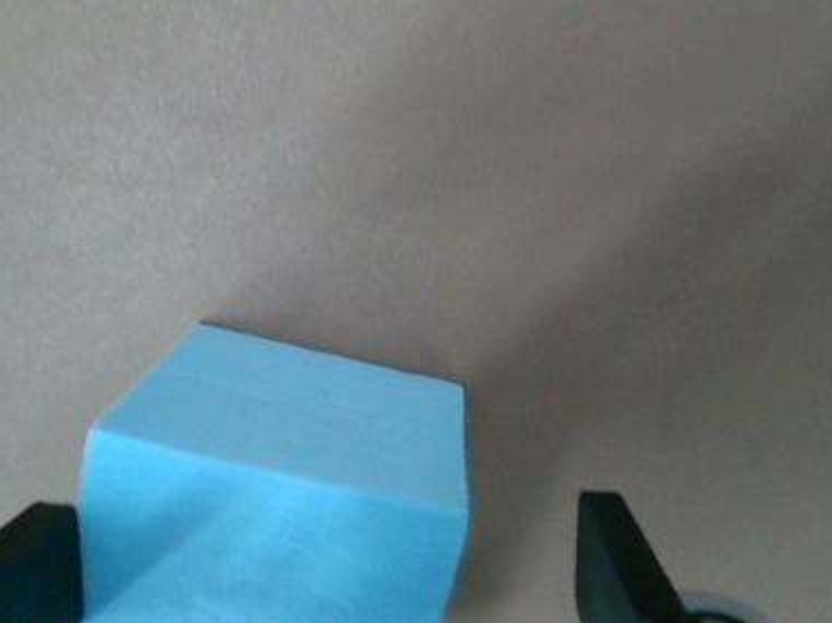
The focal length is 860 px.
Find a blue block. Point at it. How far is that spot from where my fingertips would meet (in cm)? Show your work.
Where the fingertips would meet: pixel (334, 507), depth ~ 16.4 cm
Blue block: pixel (276, 496), depth ~ 13.5 cm
Ahead = object depth - fingertip depth = 13.5 - 16.4 = -2.9 cm
Right of the fingertips ~ -0.7 cm
Down from the fingertips ~ -1.2 cm
Total distance = sqrt(ahead**2 + right**2 + down**2) = sqrt((-2.9)**2 + (-0.7)**2 + (-1.2)**2) = 3.2 cm
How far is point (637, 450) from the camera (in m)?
0.184
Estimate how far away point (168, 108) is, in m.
0.183
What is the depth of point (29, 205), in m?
0.187
